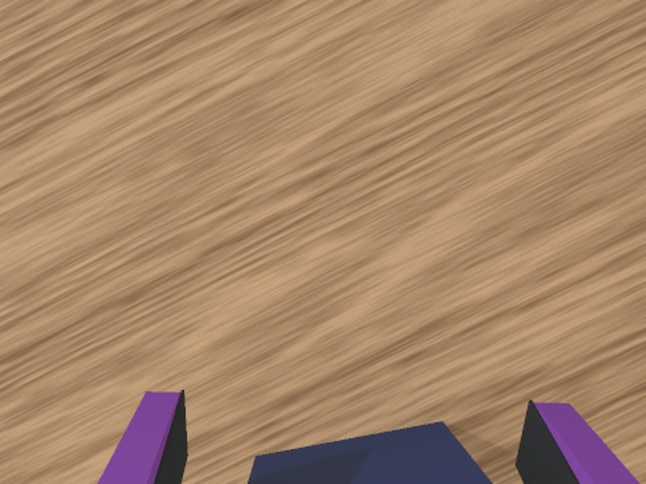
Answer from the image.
[request] Estimate the real-world distance between the spot at (613, 253) and the spot at (51, 291). Use m. Roughly is fine.
[reply] 0.15
[request] Roughly how far is the spot at (384, 238) from the spot at (382, 426) in the actual scene (m)? Roughly is fine.
[reply] 0.05
[request] Distance of the spot at (598, 50) from the lens (m)? Roughly is fine.
[reply] 0.16
[request] What's the depth to the spot at (382, 426) (m)? Roughly is fine.
[reply] 0.15
[request] Q: distance between the spot at (27, 45) and the spot at (598, 50) (m)? Roughly is fine.
[reply] 0.15
